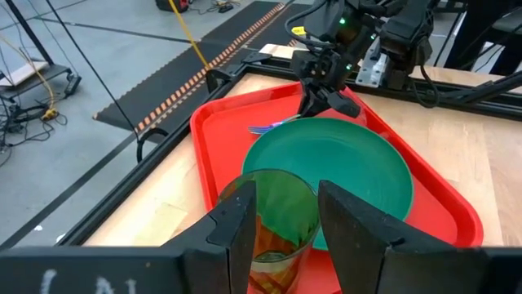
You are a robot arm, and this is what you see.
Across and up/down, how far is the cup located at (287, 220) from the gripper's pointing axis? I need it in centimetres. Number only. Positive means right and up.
[1.5, -10.7]

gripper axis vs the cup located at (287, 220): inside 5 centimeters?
no

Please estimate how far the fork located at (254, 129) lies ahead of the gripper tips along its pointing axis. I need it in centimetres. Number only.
42.0

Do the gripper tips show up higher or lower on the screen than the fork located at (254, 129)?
lower

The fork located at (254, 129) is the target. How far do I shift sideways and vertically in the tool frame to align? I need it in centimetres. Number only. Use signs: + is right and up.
[-2.8, -8.9]

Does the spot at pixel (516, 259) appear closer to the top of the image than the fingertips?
no

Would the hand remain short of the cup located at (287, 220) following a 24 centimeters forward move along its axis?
no

